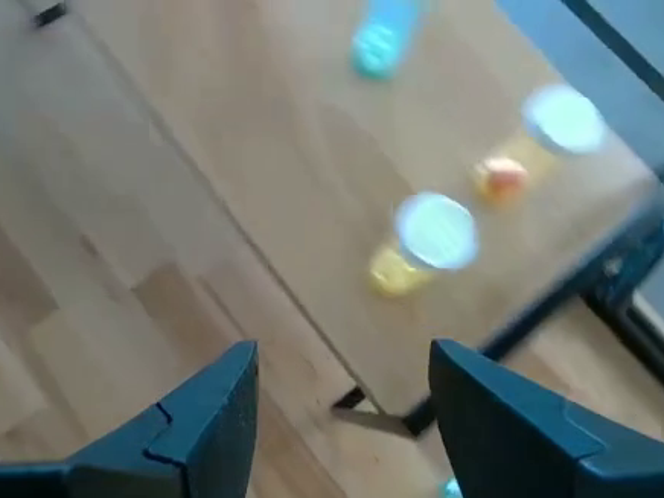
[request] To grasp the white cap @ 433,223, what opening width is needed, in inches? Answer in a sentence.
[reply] The white cap @ 433,223 is approximately 1.1 inches in width.
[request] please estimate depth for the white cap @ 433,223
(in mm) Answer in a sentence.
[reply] The depth of the white cap @ 433,223 is 171 millimetres.
